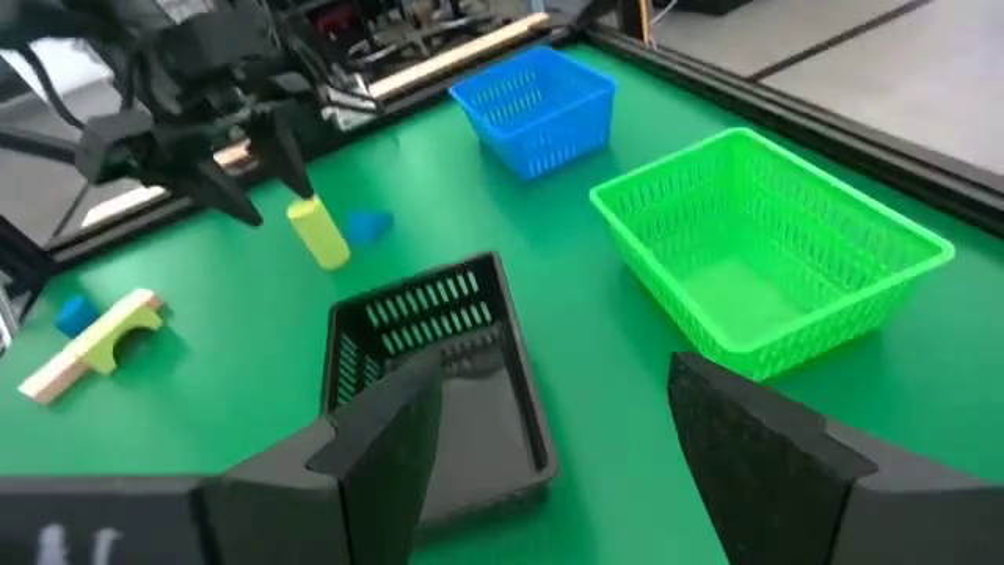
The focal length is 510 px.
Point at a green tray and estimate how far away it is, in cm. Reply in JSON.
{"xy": [771, 250], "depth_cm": 31.5}
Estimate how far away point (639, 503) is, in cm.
23.5
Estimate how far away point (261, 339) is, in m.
0.395
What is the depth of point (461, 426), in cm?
28.9
